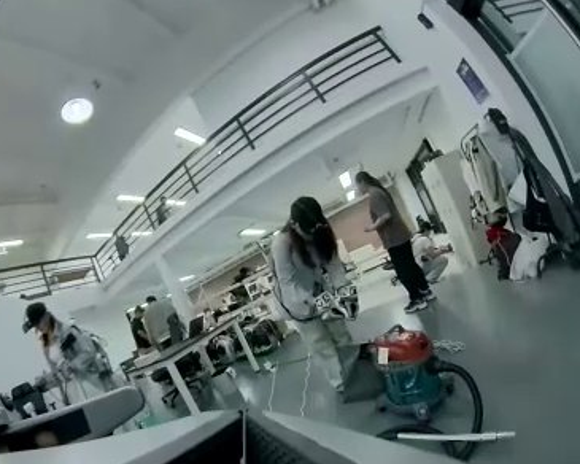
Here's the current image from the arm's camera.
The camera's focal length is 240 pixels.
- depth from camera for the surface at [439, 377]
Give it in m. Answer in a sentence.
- The z-distance from the camera to the surface at [439, 377] is 1.07 m.
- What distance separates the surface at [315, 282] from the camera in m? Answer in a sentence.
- Along the camera's viewing axis, the surface at [315, 282] is 1.53 m out.
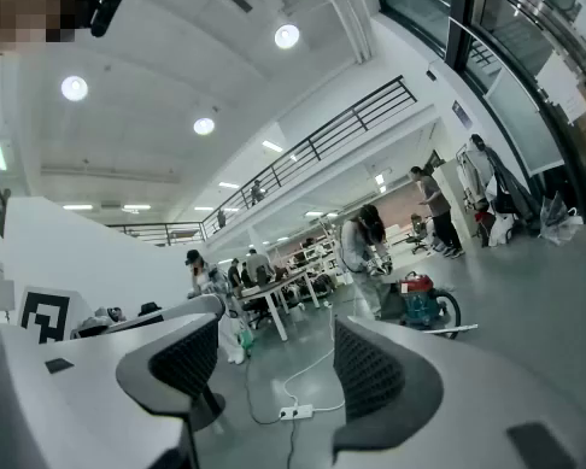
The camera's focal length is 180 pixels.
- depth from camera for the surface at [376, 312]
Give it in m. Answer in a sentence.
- The z-distance from the camera to the surface at [376, 312] is 2.01 m.
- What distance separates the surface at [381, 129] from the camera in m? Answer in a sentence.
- Along the camera's viewing axis, the surface at [381, 129] is 3.30 m out.
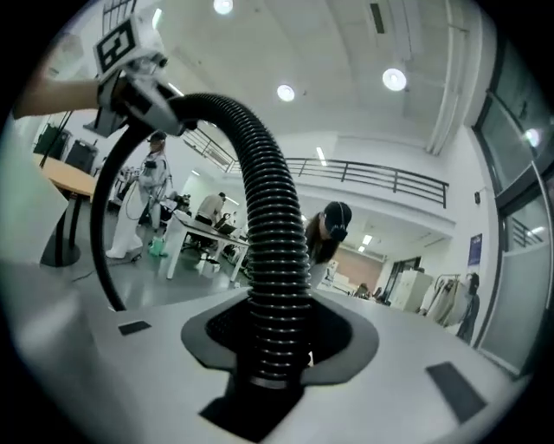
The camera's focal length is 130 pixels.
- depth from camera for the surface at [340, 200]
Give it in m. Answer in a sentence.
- The z-distance from the camera to the surface at [340, 200] is 2.80 m.
